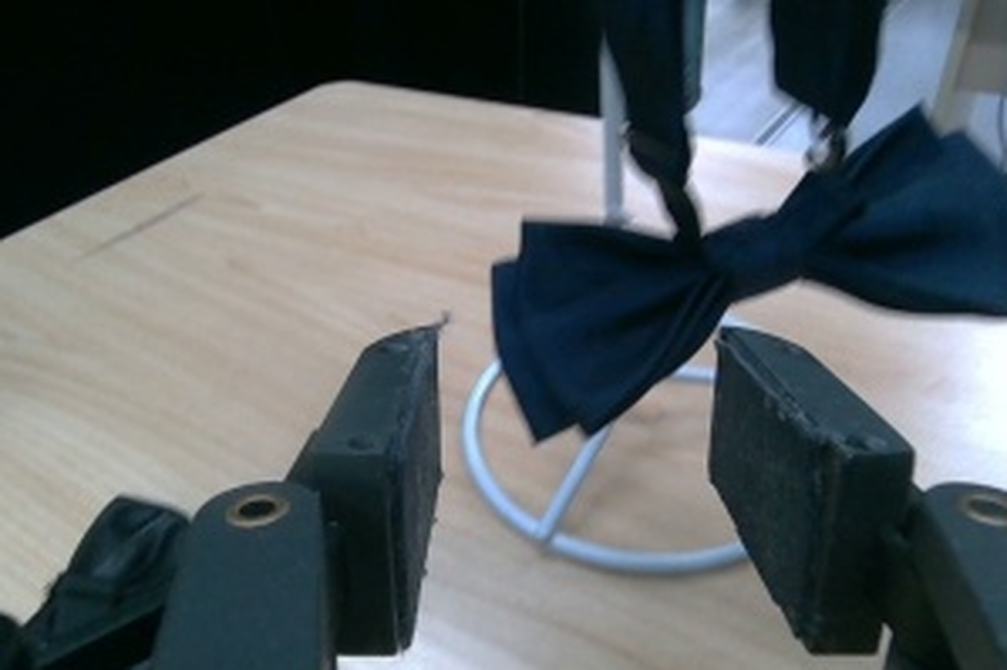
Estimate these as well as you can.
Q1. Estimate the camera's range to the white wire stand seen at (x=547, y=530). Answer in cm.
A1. 23.3 cm

